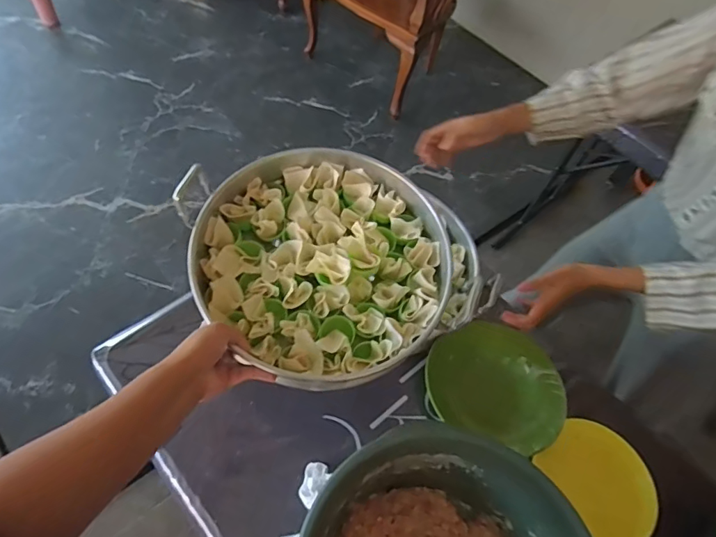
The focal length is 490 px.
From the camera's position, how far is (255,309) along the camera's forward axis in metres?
0.635

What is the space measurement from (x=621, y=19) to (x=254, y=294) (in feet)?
7.334

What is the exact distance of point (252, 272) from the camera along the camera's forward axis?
0.669 metres

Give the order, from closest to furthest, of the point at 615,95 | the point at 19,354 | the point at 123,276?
the point at 615,95 < the point at 19,354 < the point at 123,276

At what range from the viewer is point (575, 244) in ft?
3.819

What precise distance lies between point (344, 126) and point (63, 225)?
3.957 ft

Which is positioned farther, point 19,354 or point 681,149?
point 19,354

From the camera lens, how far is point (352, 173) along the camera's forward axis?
741 millimetres

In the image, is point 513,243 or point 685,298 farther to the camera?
point 513,243

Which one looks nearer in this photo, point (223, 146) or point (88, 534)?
point (88, 534)

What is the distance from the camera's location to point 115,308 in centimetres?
156.3

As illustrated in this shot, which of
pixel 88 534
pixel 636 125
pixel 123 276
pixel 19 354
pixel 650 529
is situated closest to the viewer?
pixel 650 529

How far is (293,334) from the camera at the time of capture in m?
0.621

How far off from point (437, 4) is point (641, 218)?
1288 mm

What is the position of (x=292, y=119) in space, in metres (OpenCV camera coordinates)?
(-0.297, -0.670, 2.204)

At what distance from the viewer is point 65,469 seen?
1.279 feet

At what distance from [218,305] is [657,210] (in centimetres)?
87.9

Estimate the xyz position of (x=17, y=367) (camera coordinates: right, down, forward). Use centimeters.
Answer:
(-101.4, 29.4, 141.7)

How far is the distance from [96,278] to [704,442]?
2.020m

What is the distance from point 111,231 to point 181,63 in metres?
1.088

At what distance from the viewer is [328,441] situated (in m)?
0.735

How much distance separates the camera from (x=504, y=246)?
192.6 centimetres

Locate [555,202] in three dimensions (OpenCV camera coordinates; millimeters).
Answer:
(815, -273, 2074)
